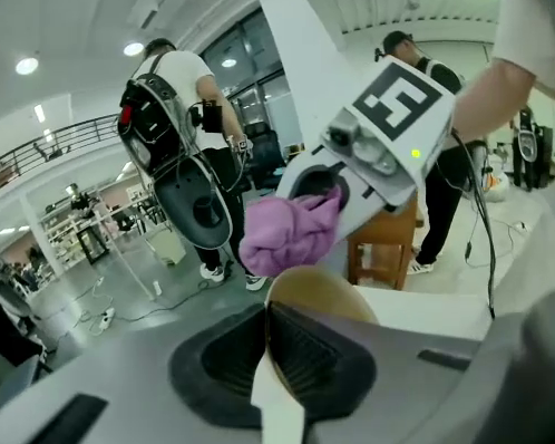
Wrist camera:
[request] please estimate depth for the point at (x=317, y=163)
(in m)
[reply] 0.16 metres, roughly.
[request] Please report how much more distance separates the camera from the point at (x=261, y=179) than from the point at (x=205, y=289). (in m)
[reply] 0.77 metres.
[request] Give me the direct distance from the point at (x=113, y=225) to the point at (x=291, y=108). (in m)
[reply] roughly 5.54 metres
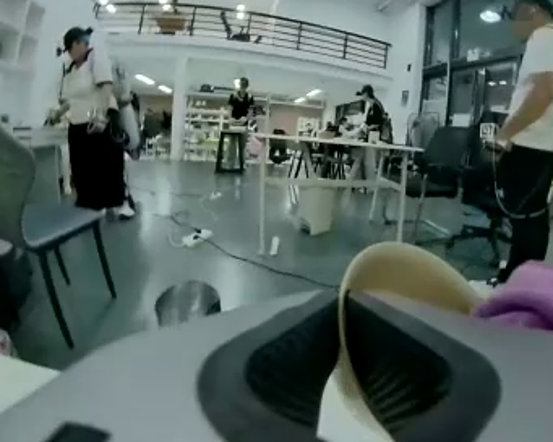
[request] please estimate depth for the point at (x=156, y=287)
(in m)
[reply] 1.22 metres, roughly.
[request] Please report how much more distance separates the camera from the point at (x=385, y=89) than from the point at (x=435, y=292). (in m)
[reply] 4.92 metres.
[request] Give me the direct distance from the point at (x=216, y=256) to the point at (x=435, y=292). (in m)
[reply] roughly 1.46 metres
